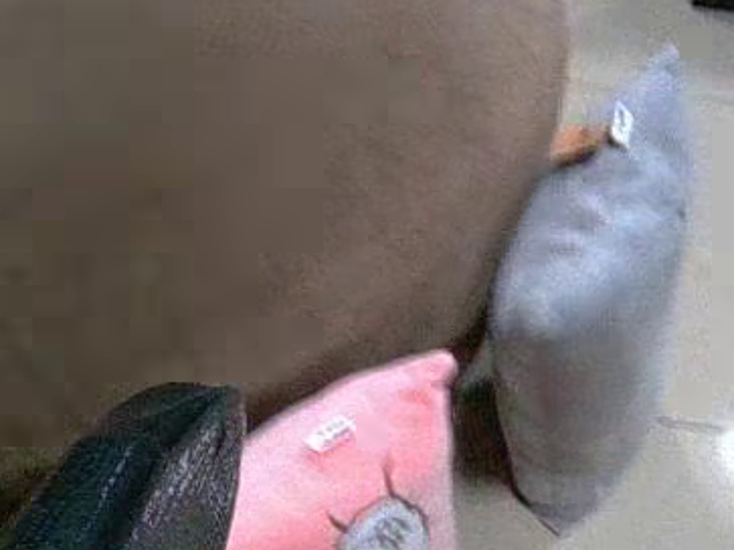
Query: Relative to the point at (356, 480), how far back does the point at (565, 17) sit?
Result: 275 millimetres
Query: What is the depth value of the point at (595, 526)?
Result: 782 millimetres
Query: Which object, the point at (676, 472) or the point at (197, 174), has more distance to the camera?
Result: the point at (676, 472)
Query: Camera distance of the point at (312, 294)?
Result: 525 millimetres
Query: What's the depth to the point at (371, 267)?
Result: 544 millimetres
